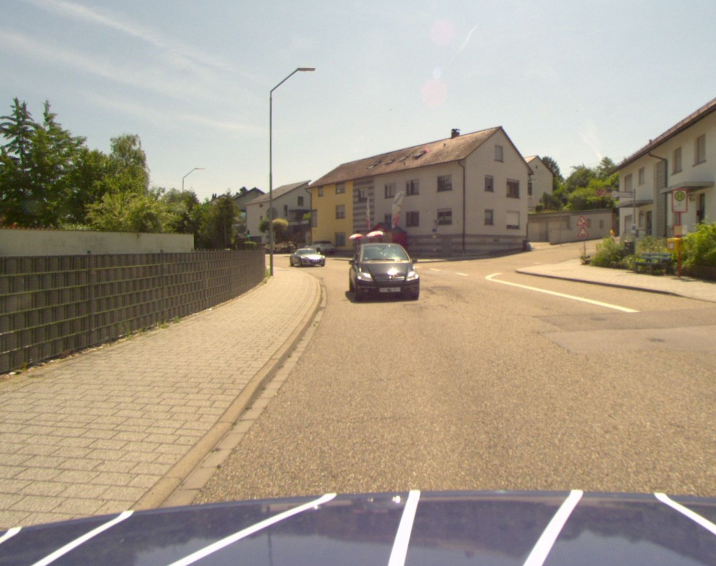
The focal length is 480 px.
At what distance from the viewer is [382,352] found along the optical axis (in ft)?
24.5

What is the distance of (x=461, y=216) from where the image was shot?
3733 centimetres

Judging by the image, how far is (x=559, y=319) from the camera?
946cm

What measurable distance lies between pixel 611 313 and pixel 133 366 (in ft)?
29.7

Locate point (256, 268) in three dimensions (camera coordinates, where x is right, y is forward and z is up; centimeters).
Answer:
(-329, 1666, 52)

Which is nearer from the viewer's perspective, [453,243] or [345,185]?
[453,243]

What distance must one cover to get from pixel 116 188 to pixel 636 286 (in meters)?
33.5

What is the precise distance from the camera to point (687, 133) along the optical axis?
67.0 ft

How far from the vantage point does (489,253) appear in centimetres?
3740

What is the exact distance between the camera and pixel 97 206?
93.8 ft

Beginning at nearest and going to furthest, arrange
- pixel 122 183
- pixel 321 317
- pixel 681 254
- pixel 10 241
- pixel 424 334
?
pixel 424 334 → pixel 321 317 → pixel 681 254 → pixel 10 241 → pixel 122 183

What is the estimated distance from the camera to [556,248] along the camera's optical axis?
39.7 m

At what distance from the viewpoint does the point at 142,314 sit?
8.26m

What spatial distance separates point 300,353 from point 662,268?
1455 centimetres

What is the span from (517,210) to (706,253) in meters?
27.9

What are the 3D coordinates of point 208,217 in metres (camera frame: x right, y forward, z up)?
(-10.90, 37.39, 4.98)

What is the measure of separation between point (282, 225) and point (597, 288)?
52.6m

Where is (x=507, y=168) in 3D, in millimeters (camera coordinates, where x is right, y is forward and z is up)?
(13104, 39579, 9859)

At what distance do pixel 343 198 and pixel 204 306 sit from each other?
41139 millimetres

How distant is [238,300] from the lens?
1365 cm

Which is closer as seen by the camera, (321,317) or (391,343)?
(391,343)

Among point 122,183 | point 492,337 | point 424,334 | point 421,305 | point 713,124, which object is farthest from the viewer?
point 122,183

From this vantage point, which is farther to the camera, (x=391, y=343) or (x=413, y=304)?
(x=413, y=304)
